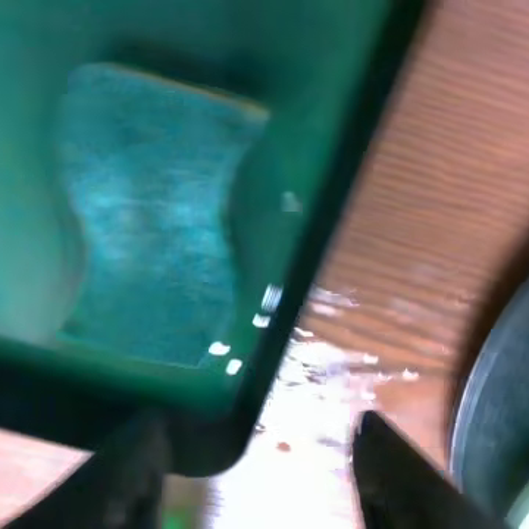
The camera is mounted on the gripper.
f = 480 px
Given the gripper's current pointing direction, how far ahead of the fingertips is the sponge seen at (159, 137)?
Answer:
0.107 m ahead.
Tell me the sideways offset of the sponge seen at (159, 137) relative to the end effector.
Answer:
Probably 0.036 m left.
